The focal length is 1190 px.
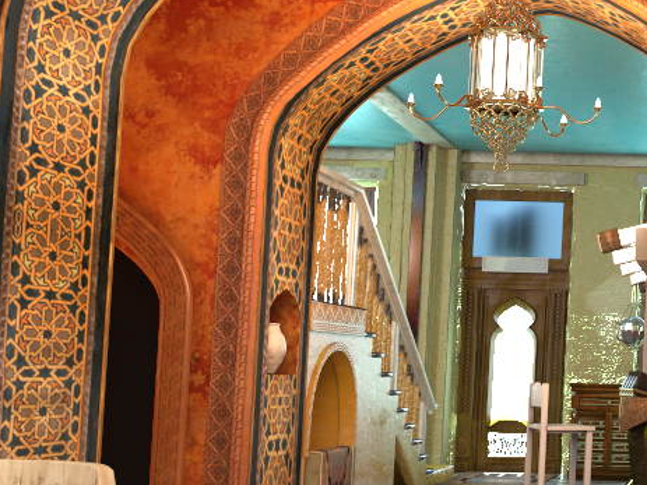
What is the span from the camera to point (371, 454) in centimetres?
1202

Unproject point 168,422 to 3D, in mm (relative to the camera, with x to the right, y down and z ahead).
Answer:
(-1040, 1307, 9281)

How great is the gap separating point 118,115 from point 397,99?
6829mm

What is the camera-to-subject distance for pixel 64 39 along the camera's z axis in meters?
6.79

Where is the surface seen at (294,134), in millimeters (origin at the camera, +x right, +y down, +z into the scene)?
(-206, -817, 9745)

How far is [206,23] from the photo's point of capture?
9.55 meters

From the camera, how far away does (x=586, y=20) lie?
381 inches

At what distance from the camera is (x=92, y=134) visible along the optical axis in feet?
23.2

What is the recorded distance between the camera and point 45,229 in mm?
6659

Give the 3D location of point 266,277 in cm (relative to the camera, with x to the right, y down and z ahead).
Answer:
(-39, 26, 937)

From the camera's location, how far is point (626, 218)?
16067mm

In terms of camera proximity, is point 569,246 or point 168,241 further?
point 569,246

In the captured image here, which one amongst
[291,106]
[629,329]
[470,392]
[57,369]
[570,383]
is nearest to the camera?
[57,369]

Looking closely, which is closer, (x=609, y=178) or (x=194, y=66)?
(x=194, y=66)

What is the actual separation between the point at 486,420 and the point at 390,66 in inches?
307

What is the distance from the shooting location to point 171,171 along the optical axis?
952 centimetres

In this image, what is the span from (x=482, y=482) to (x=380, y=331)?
11.2ft

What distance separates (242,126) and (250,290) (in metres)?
1.20

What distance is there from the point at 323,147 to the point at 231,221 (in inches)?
53.8

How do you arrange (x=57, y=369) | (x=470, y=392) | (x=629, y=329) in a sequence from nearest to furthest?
(x=57, y=369) → (x=629, y=329) → (x=470, y=392)

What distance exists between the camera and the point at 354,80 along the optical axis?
9.85m

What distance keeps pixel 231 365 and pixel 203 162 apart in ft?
4.91

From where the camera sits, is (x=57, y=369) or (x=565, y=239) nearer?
(x=57, y=369)
